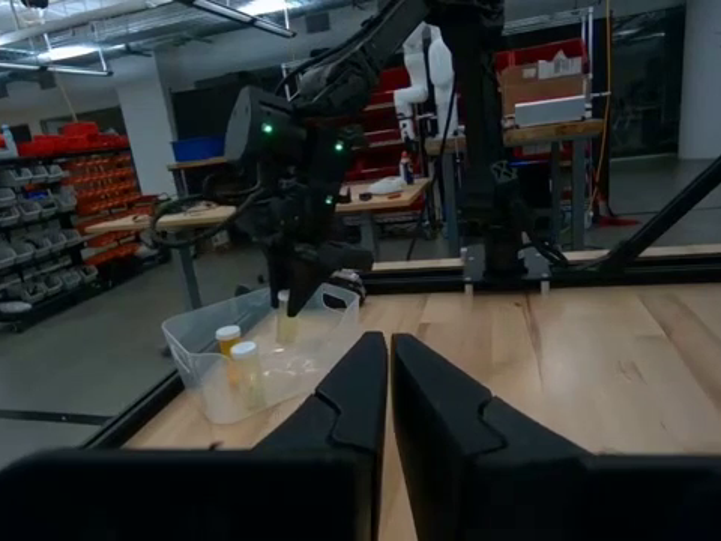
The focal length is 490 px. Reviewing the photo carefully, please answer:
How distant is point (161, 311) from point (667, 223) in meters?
2.839

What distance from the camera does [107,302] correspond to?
327.1 cm

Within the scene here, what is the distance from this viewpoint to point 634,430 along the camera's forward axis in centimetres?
40.0

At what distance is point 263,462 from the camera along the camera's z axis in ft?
0.120

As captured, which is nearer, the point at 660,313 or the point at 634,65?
the point at 660,313

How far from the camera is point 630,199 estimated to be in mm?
4002

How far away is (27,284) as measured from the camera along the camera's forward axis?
288.7 centimetres

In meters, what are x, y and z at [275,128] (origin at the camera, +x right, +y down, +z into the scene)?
(-0.084, -0.139, 0.476)

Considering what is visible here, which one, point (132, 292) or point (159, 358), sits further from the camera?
point (132, 292)

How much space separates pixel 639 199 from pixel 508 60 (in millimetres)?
1729

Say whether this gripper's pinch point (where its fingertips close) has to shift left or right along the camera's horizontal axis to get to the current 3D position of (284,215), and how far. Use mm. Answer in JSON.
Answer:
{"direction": "left", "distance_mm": 86}

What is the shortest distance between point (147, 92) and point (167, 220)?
3032mm

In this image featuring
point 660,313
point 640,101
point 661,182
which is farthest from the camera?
point 640,101

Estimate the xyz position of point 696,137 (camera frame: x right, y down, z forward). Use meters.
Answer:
(3.360, -1.331, 4.907)

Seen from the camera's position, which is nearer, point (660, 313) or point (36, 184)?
point (660, 313)

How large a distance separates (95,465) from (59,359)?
2889mm

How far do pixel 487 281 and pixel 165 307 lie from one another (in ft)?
8.971

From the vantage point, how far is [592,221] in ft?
11.785

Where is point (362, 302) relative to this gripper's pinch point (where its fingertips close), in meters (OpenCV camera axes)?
(-0.005, 0.030, 0.642)

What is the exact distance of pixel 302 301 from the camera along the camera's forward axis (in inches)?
21.82

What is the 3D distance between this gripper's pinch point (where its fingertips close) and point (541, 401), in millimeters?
391

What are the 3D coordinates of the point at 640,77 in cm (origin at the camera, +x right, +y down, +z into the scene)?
(281.6, -194.2, 492.9)

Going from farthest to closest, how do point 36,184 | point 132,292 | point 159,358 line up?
point 132,292, point 36,184, point 159,358

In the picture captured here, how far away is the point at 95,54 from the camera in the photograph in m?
4.564

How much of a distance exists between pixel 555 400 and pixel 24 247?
3289 millimetres

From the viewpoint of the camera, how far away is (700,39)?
4.688 meters

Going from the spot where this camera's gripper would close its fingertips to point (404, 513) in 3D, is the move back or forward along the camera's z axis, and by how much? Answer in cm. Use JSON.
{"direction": "forward", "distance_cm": 23.5}
